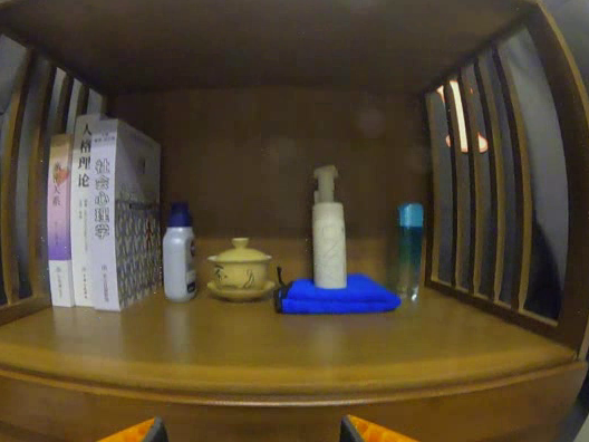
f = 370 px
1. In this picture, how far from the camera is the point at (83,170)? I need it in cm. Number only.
37
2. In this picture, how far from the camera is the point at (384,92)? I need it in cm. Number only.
57
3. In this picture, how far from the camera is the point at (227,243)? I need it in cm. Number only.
55
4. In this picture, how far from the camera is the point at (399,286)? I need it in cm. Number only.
48
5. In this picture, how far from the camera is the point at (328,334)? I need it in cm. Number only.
31
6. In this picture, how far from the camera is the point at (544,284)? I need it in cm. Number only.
30
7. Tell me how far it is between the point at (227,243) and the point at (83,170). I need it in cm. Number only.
25
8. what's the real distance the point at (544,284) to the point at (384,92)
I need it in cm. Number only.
42
